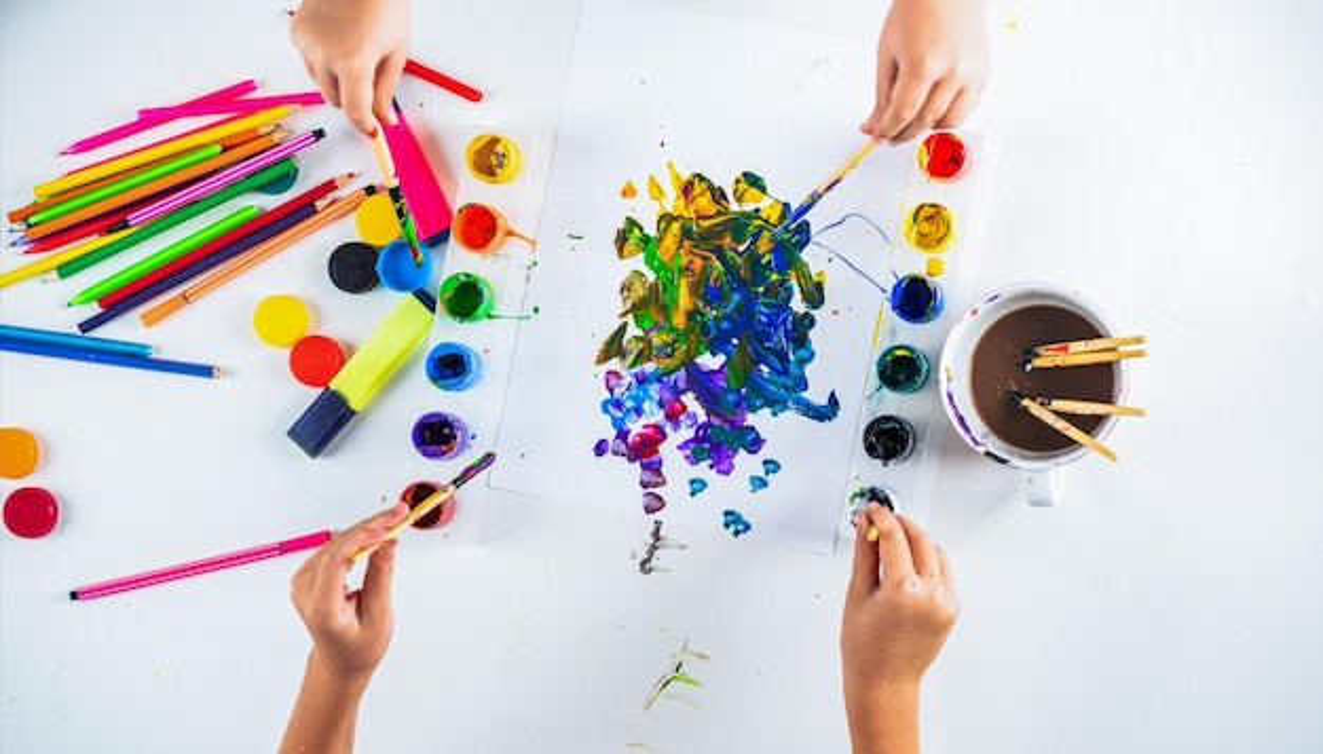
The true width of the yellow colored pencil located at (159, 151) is 0.7 cm.
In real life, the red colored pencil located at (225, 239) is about 16.9 cm long.
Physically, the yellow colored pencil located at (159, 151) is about 16.6 cm in length.
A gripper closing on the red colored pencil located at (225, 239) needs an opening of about 0.7 cm.
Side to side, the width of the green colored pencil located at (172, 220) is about 0.7 cm.
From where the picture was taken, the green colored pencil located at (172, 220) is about 97.7 cm away.
